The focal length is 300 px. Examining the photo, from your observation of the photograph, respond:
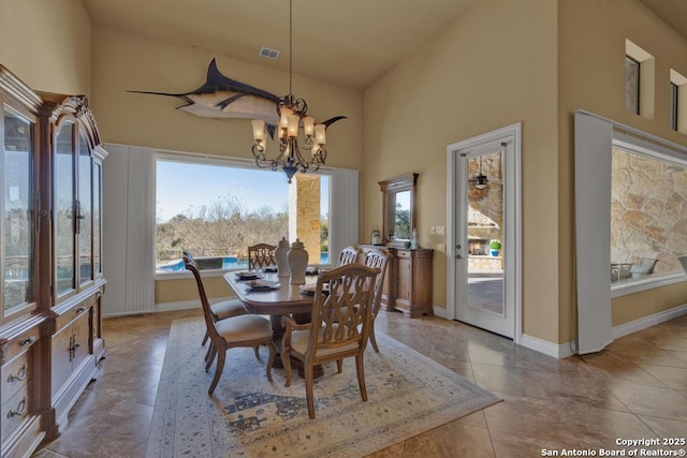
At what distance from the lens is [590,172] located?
9.99 feet

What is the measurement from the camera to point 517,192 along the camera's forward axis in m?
3.26

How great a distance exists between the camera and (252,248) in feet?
13.4

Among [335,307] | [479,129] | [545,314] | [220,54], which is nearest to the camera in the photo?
[335,307]

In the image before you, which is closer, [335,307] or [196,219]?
[335,307]

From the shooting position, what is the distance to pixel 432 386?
236cm

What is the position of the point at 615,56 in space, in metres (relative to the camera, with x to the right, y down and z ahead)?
(3.09, -1.96, 3.45)

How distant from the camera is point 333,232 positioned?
5785 millimetres

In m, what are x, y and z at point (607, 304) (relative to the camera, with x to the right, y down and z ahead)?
(2.73, 0.78, 3.14)

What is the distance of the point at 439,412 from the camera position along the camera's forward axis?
202 centimetres

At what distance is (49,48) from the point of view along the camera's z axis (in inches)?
116

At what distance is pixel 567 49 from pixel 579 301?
2.48 meters

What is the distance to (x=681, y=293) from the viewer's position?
4.32 metres

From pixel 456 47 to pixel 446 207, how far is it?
7.03 ft

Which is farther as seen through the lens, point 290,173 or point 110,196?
point 110,196

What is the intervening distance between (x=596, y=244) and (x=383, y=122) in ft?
12.1

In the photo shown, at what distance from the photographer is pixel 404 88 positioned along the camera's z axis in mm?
5039

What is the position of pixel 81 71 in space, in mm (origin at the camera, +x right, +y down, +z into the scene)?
(-3253, -1956, 3760)

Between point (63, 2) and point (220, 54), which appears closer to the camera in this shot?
point (63, 2)

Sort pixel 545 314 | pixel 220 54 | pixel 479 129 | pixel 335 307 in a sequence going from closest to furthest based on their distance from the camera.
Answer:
pixel 335 307
pixel 545 314
pixel 479 129
pixel 220 54

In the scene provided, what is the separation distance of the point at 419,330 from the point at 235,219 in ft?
11.2

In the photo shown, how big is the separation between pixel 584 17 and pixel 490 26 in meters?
0.91

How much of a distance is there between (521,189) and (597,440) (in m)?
2.25
